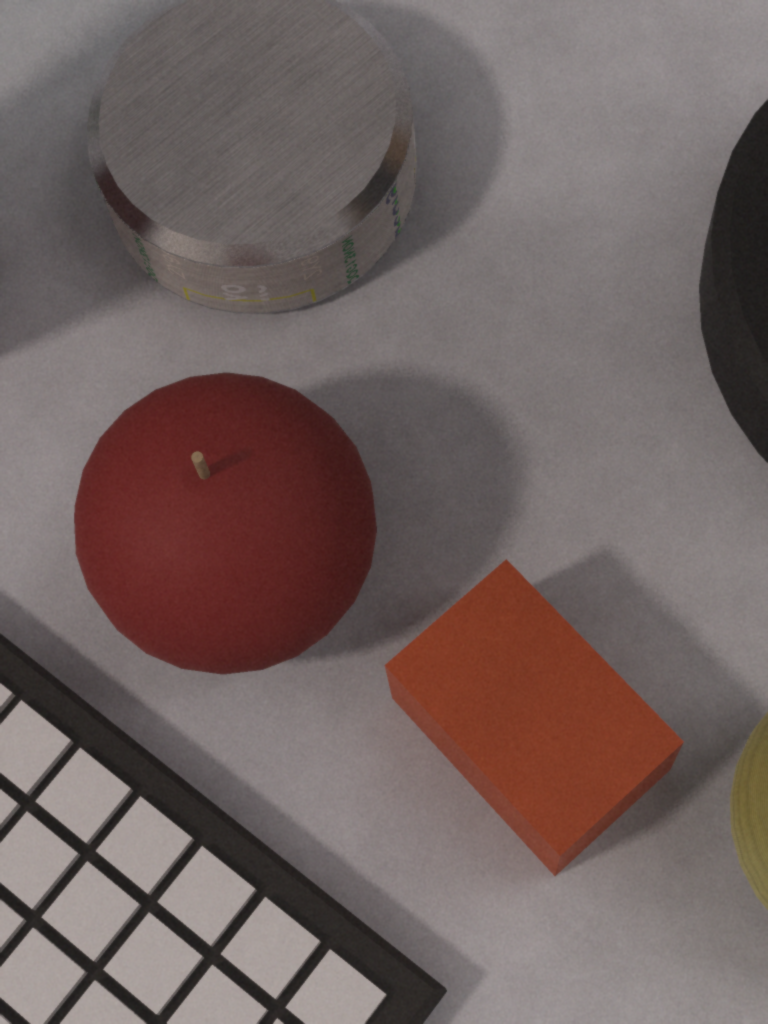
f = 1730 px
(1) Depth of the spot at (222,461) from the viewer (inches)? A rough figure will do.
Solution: Around 15 in.
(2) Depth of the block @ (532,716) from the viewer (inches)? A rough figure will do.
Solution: Around 15 in.
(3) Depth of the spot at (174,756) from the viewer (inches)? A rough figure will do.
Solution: Around 17 in.
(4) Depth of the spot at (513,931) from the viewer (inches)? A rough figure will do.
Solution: Around 16 in.
